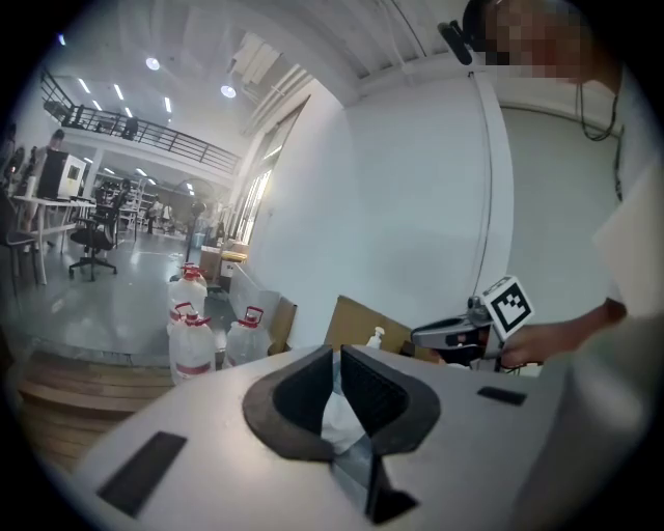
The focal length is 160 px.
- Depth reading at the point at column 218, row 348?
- 98.4 centimetres
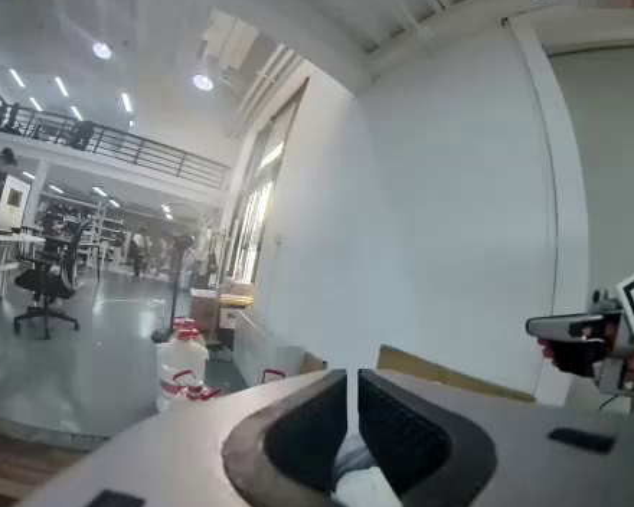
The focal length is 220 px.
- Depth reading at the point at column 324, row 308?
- 130.4 centimetres
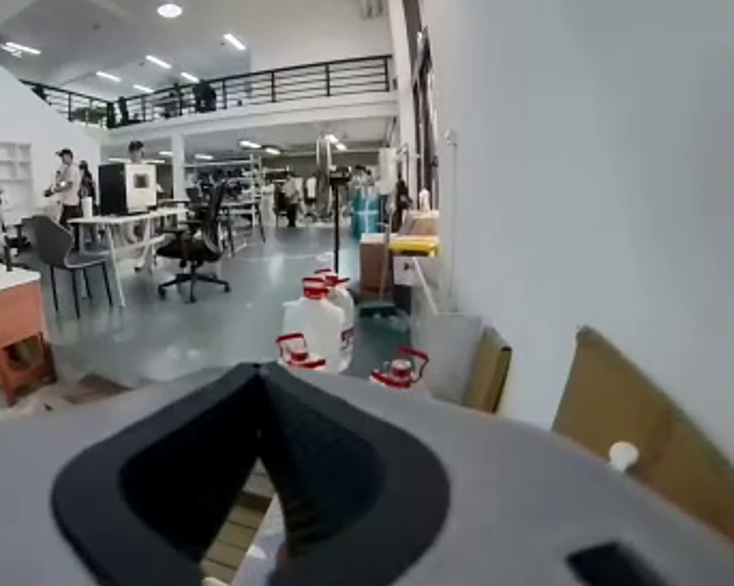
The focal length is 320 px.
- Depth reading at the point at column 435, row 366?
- 138.1 centimetres
